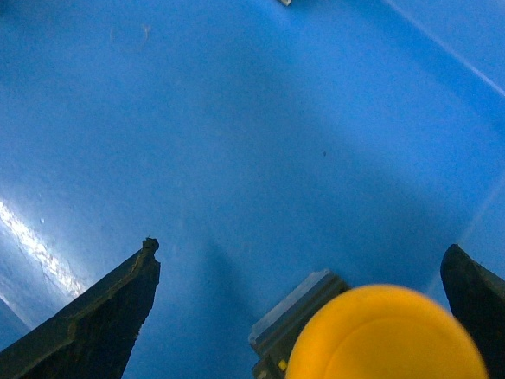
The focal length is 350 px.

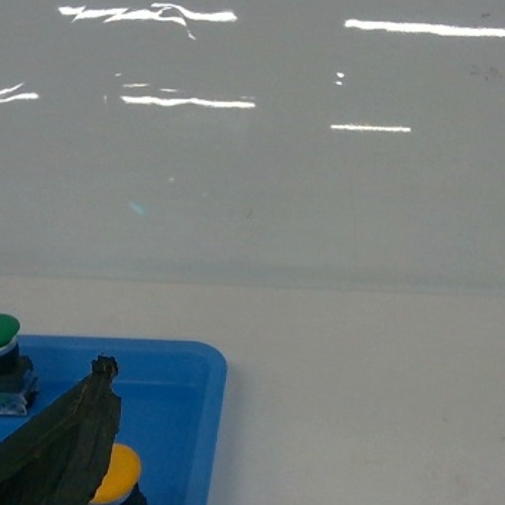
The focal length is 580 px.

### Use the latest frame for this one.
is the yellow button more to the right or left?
Left

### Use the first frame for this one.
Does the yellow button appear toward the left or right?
Right

